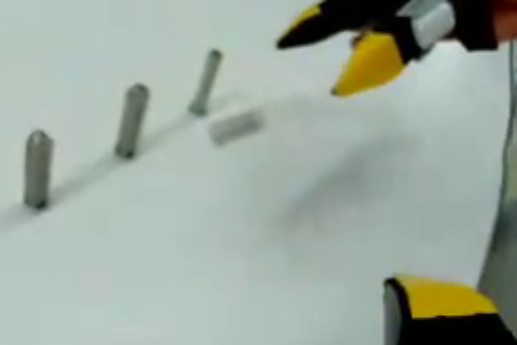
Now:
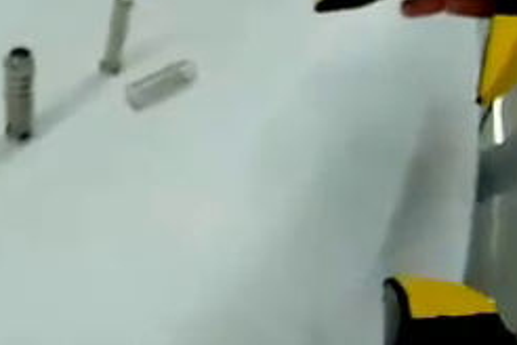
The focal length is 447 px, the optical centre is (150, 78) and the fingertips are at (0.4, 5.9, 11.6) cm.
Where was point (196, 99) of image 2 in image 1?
[268, 142]
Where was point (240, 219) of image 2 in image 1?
[299, 246]
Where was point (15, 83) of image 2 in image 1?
[131, 110]
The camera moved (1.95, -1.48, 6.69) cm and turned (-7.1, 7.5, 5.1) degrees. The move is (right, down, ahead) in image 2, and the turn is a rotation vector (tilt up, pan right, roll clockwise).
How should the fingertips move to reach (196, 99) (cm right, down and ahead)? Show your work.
In image 1: (268, 142)
Lens distortion: small
Without the rotation = (268, 142) rotated by (7.1, -7.5, -5.1) degrees = (209, 77)
Shift in y = 77 - 99 = -22 px
Pixels from centre = 77 - 78 = -1 px
Depth = (focal length · move down - pixels from centre · move ahead) / shift = (447 · (-1.48) - (-1) · 6.69) / (-22) = (-661.56 - (-6.69)) / (-22) = -654.87 / (-22) = 29.8 cm
Right of the camera = (x - centre x) · depth / focal length = (196 - 150) · 29.8 / 447 = 3.1 cm
Down from the camera = (y - centre y) · depth / focal length = (99 - 78) · 29.8 / 447 = 1.4 cm
From the fingertips = (right, down, depth) - fingertips = (3.1, 1.4, 29.8) - (0.4, 5.9, 11.6) = (2.7, -4.5, 18.2) cm
Would the fingertips close on that exact spot? no
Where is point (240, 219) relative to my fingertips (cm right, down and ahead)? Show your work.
In image 1: (299, 246)
Lens distortion: too large to triangulate
Depth ≈ 22.8 cm
Right of the camera ≈ 4.8 cm
Down from the camera ≈ 7.6 cm
From the fingertips = (right, down, depth) - fingertips = (4.8, 7.6, 22.8) - (0.4, 5.9, 11.6) = (4.4, 1.7, 11.2) cm
Would the fingertips close on that exact spot? no
